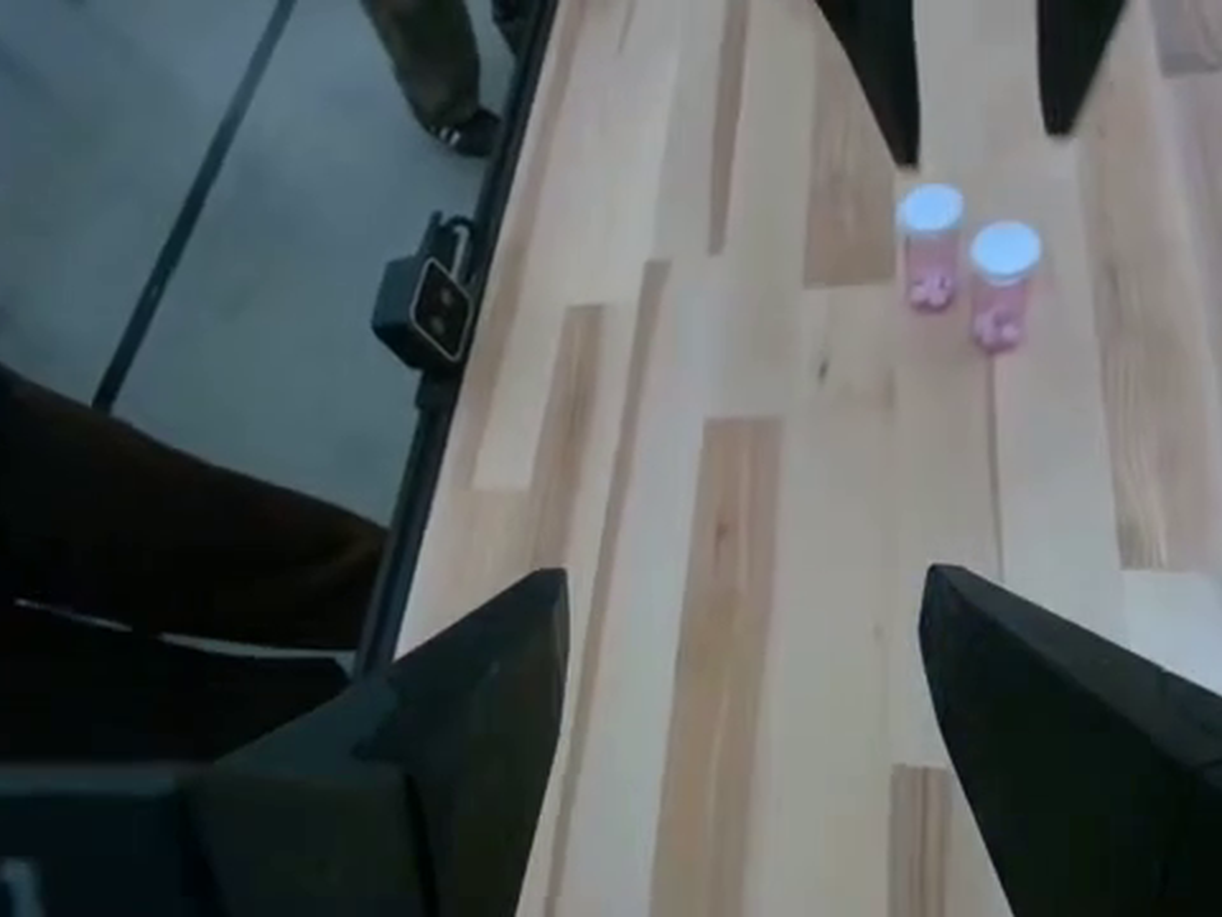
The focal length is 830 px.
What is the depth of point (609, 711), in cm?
35.6
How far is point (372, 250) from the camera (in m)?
1.794
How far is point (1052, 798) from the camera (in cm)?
7.6
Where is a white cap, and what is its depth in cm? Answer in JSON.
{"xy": [1004, 253], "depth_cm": 32.7}
